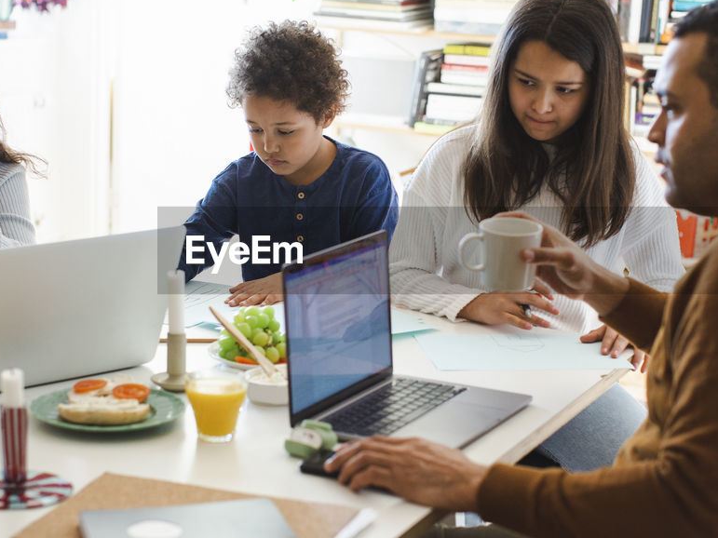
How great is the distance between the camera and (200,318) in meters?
2.12

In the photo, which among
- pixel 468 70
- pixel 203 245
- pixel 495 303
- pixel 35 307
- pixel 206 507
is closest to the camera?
pixel 206 507

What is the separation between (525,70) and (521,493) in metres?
1.15

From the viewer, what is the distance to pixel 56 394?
1.63m

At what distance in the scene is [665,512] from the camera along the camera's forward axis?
1.21 metres

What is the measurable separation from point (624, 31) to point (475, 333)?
212cm

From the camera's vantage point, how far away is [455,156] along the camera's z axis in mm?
2409

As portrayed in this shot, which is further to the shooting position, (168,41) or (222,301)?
(168,41)

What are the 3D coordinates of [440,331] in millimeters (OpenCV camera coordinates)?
(144, 111, 2111)

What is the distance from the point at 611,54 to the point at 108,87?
272cm

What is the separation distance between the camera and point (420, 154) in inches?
174

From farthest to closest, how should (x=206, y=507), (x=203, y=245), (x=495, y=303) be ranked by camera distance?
1. (x=203, y=245)
2. (x=495, y=303)
3. (x=206, y=507)

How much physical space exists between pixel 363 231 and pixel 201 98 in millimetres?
2208

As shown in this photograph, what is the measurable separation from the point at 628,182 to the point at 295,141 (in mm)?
676

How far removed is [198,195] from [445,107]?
1.11m

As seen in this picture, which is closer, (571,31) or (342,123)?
(571,31)

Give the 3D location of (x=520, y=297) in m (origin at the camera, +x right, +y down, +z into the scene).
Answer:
(0.30, 0.05, 2.20)

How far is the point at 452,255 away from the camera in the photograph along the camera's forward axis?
239 cm

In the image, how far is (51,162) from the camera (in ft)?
14.8

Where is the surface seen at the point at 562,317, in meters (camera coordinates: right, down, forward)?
(0.39, 0.09, 2.33)

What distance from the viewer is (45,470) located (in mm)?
1428

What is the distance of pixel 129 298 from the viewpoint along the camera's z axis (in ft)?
5.73
